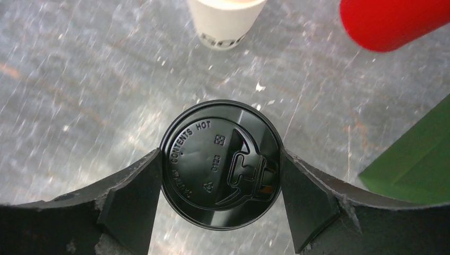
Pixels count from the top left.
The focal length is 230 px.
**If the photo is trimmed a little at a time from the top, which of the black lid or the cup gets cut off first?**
The cup.

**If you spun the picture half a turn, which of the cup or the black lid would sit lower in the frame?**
The cup.

